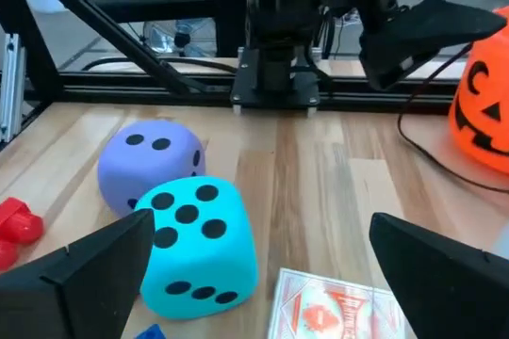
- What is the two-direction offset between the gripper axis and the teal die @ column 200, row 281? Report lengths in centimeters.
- 3.3 cm to the left, then 8.4 cm down
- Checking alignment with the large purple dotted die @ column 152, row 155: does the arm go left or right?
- left
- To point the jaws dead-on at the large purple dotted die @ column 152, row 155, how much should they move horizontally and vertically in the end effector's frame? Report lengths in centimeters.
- 8.2 cm to the left, then 2.6 cm down
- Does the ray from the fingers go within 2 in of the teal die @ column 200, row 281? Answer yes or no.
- no
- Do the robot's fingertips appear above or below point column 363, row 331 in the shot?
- above
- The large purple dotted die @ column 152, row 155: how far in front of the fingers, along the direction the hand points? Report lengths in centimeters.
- 15.8 cm
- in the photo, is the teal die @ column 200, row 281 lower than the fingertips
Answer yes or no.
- yes
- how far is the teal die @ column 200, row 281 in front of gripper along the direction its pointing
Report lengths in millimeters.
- 68 mm
